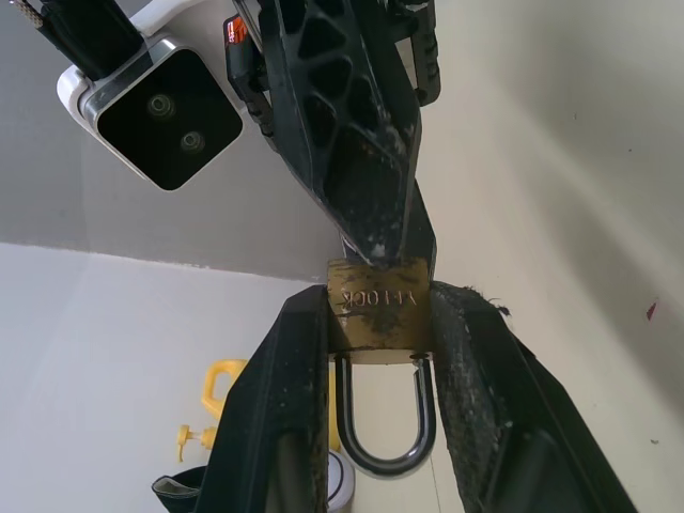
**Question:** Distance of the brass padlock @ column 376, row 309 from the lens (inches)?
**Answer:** Around 4 inches.

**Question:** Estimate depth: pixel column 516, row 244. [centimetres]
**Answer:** Around 27 centimetres.

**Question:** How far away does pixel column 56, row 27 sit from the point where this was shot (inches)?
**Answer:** Around 5 inches.

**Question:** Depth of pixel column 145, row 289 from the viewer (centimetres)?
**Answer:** Around 83 centimetres.

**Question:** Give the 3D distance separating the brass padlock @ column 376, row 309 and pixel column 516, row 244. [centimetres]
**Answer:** Around 21 centimetres.

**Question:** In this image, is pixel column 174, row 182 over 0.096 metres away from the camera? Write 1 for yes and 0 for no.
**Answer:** 1

